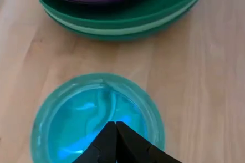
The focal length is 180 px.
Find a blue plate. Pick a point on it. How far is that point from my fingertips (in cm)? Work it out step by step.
Where the fingertips would meet: pixel (114, 133), depth ~ 11.0 cm
Blue plate: pixel (97, 120), depth ~ 21.9 cm
Ahead = object depth - fingertip depth = 21.9 - 11.0 = 10.9 cm
Right of the fingertips ~ -1.1 cm
Down from the fingertips ~ 0.3 cm
Distance = sqrt(ahead**2 + right**2 + down**2) = sqrt(10.9**2 + (-1.1)**2 + 0.3**2) = 11.0 cm
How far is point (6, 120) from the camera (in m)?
0.237
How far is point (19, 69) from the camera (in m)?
0.264
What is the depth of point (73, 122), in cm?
22.2
